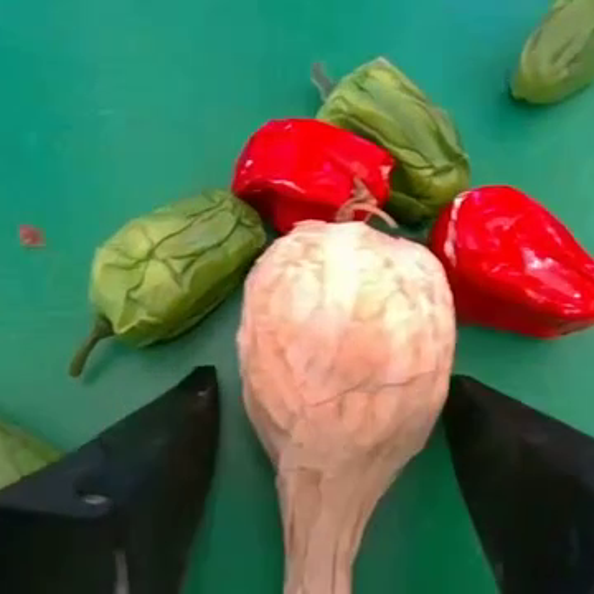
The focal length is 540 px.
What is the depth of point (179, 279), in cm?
10.1
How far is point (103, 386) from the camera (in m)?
0.115
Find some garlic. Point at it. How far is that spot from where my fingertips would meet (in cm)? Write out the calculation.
Where the fingertips would meet: pixel (337, 395), depth: about 11.0 cm
Garlic: pixel (347, 320), depth: about 8.5 cm
Forward = object depth - fingertip depth = 8.5 - 11.0 = -2.5 cm
Right of the fingertips: about -0.1 cm
Down from the fingertips: about -1.6 cm
Distance = sqrt(forward^2 + right^2 + down^2) = sqrt((-2.5)^2 + (-0.1)^2 + (-1.6)^2) = 3.0 cm
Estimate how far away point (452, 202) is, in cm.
11.3
